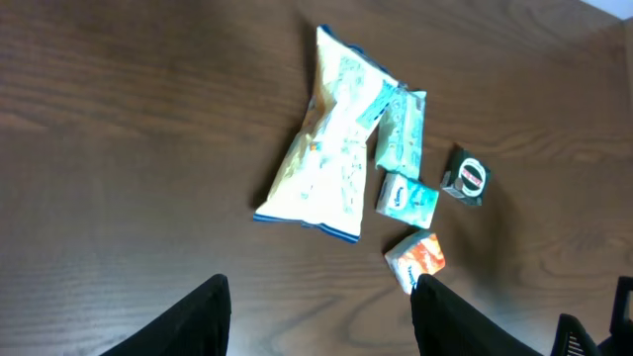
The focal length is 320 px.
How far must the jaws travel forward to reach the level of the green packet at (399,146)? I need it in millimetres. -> Approximately 300 mm
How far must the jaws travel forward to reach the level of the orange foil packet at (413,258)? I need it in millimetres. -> Approximately 239 mm
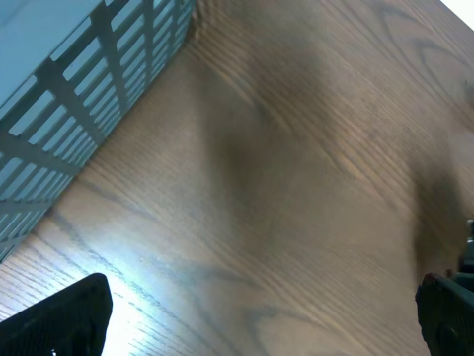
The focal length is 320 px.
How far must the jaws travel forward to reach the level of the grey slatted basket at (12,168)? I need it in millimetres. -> Approximately 96 mm
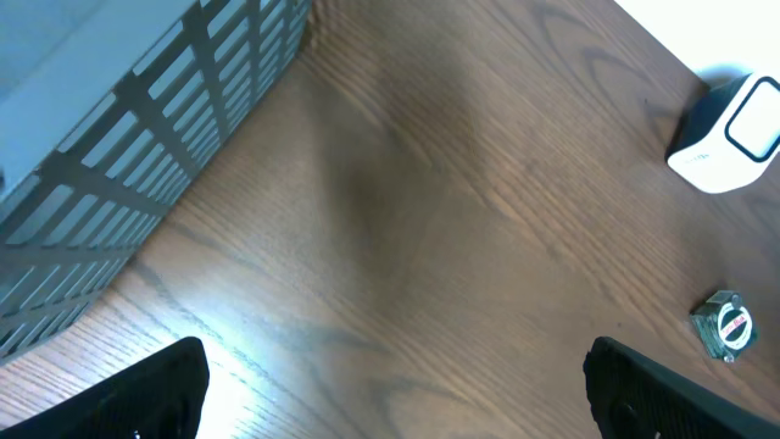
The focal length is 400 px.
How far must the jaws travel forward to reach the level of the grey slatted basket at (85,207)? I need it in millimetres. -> Approximately 97 mm
